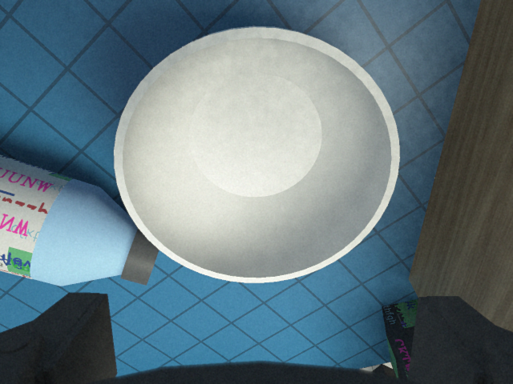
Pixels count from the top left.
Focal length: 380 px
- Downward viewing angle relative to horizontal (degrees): 60
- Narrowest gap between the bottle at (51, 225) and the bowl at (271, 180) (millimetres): 12
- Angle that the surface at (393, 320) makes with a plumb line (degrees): 0
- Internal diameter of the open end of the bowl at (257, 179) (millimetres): 104
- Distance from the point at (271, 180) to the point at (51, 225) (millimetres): 103
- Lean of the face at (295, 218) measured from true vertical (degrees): 35
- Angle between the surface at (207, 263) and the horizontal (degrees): 86
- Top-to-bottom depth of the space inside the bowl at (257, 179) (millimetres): 39
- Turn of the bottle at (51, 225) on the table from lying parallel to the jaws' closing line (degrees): 23
